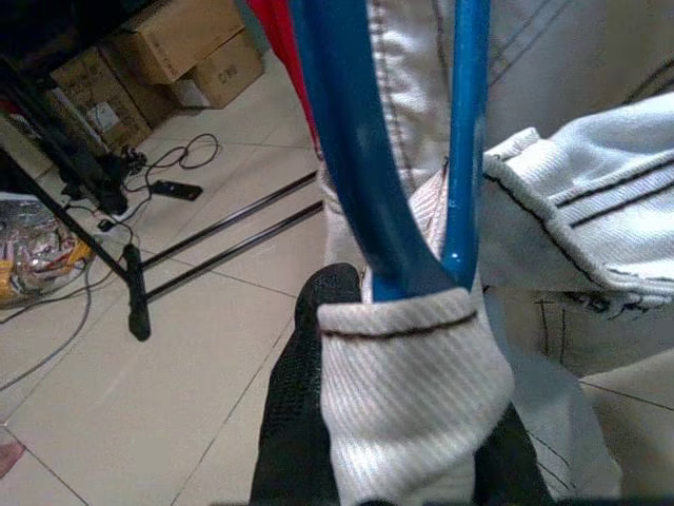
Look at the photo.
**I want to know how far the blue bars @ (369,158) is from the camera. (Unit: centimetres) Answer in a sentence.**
It's roughly 5.6 cm from the lens.

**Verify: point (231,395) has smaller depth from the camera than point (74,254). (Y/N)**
Y

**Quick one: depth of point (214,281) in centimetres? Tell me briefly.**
About 107.9 cm from the camera.

